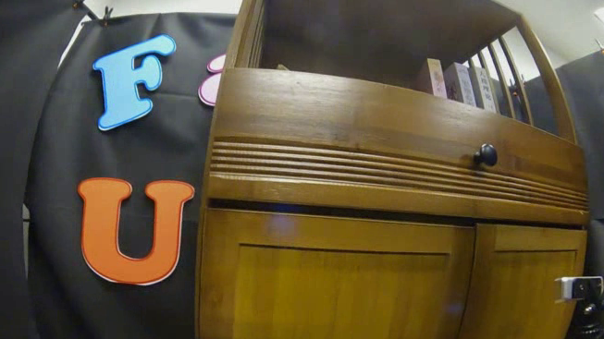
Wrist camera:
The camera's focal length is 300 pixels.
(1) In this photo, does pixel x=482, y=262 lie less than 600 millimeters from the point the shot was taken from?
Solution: yes
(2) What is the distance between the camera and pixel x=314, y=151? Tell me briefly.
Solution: Pixel x=314, y=151 sits 249 millimeters from the camera.
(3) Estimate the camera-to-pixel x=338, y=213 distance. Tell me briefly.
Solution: Measured from the camera, pixel x=338, y=213 is 243 millimeters away.
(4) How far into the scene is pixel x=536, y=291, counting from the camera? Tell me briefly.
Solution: The distance from the camera to pixel x=536, y=291 is 262 millimeters.
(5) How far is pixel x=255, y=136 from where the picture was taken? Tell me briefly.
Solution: Pixel x=255, y=136 has a depth from the camera of 244 millimeters.
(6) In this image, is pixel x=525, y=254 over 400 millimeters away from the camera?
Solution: no
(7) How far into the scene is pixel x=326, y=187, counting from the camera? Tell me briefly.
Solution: From the viewpoint of this photo, pixel x=326, y=187 is 242 millimeters away.
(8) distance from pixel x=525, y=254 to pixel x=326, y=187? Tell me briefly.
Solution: The direct distance between pixel x=525, y=254 and pixel x=326, y=187 works out to 266 millimeters.
